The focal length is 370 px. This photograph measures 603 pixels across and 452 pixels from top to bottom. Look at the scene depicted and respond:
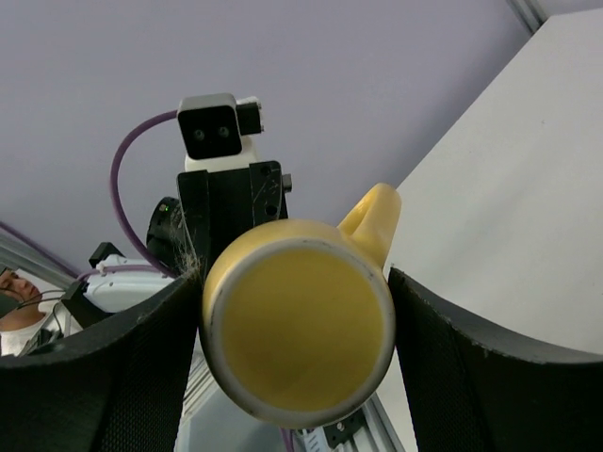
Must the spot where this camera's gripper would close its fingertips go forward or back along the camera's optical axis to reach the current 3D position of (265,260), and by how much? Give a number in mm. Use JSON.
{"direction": "back", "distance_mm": 35}

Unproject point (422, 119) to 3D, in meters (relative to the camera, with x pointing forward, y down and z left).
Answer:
(0.807, -0.237, -0.270)

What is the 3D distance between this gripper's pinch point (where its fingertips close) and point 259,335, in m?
0.037

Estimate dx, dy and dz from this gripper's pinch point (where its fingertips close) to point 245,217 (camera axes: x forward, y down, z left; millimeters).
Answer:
(108, -28, 36)

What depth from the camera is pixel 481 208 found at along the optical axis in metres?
0.572

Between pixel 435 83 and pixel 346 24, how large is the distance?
0.759ft

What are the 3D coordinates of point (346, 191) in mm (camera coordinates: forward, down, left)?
(840, -81, -106)

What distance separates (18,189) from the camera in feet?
2.328

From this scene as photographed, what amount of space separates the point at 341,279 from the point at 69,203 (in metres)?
0.787

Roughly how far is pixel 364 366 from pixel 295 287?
34 mm

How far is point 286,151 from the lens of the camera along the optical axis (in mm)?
776

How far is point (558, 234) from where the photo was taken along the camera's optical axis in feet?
1.486

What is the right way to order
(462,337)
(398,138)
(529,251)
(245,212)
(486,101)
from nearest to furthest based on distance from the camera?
(462,337) → (245,212) → (529,251) → (486,101) → (398,138)

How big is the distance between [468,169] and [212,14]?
532 mm

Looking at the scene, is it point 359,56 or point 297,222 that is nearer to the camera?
point 297,222

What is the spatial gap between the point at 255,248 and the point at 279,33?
677 millimetres

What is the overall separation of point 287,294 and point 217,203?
158mm

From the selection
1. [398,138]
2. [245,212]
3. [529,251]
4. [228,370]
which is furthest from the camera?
[398,138]

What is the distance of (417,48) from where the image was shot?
744 millimetres

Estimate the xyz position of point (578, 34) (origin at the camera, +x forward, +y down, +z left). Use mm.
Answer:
(627, -331, -480)

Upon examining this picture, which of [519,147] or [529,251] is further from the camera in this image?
[519,147]

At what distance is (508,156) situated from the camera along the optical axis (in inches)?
23.22

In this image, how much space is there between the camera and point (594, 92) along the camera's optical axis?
0.532 metres

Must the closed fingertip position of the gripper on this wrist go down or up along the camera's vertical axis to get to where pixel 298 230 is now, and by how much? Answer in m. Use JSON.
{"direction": "up", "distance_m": 0.020}

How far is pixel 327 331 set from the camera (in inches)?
4.64

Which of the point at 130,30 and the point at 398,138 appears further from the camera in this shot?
the point at 398,138

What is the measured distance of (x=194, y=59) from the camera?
2.215 ft
